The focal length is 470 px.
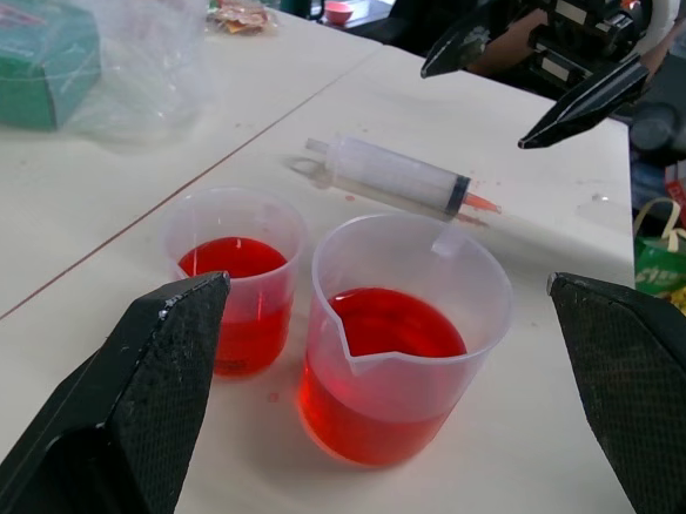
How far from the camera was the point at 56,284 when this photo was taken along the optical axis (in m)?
0.30

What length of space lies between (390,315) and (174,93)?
0.35m

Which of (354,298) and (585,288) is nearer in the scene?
(585,288)

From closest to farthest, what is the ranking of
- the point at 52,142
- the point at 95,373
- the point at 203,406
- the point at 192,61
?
the point at 95,373 → the point at 203,406 → the point at 52,142 → the point at 192,61

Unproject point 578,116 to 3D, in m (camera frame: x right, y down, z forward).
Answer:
(0.107, -0.064, 0.210)

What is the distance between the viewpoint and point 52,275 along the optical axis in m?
0.30

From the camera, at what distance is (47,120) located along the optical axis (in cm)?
40.2

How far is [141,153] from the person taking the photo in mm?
412

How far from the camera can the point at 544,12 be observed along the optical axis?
0.24 metres

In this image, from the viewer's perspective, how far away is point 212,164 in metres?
0.42

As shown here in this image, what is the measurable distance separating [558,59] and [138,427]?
264 millimetres

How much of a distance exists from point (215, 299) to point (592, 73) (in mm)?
224

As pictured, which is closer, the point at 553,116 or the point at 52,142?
the point at 553,116

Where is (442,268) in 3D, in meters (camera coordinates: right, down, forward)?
(0.054, 0.006, 0.254)

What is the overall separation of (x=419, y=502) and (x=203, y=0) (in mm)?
524

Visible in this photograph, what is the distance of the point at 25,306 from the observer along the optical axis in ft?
0.92

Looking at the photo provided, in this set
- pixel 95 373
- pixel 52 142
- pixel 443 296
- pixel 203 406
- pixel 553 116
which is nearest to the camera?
pixel 95 373

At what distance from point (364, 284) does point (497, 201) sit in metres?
0.24

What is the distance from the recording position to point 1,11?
40.5cm

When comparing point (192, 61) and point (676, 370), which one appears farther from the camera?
point (192, 61)

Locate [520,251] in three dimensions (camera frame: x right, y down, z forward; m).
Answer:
(0.153, -0.005, 0.402)

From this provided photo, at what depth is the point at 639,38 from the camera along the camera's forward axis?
0.24 meters

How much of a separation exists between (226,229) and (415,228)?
108 mm
